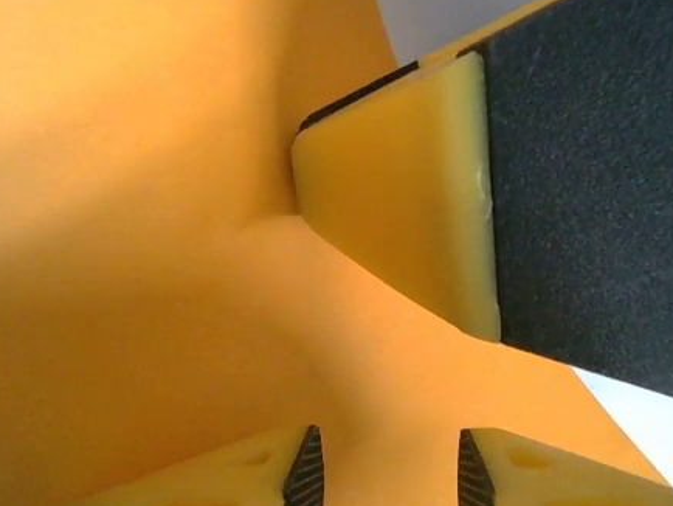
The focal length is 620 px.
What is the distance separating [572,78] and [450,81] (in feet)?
0.041

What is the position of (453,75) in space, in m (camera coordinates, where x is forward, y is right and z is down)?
(0.064, 0.012, -0.019)

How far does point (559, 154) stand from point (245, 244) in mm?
51

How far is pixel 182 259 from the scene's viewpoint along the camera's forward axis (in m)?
0.090

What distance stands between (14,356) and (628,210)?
2.94 inches

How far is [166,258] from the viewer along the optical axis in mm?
89

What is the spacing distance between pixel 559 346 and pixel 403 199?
0.026 meters

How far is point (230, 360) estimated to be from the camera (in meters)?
0.094

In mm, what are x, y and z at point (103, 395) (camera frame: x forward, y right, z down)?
(84, -31, 19)

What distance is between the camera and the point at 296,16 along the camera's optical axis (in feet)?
0.336

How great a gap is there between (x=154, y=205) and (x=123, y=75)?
0.019m

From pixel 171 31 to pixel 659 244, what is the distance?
0.237 ft

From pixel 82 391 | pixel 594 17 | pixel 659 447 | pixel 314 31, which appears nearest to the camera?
pixel 594 17

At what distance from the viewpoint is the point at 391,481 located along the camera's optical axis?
0.362ft

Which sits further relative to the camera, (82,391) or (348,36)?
(348,36)

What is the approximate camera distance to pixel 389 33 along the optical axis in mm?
114

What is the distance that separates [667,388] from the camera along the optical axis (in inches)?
2.78

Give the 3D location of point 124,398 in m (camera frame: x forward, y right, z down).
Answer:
(0.086, -0.029, 0.020)

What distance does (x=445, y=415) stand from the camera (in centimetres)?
11.8

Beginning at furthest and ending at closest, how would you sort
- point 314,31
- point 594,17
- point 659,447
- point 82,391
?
point 659,447
point 314,31
point 82,391
point 594,17

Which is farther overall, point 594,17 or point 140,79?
point 140,79

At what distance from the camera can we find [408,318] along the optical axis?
0.373ft
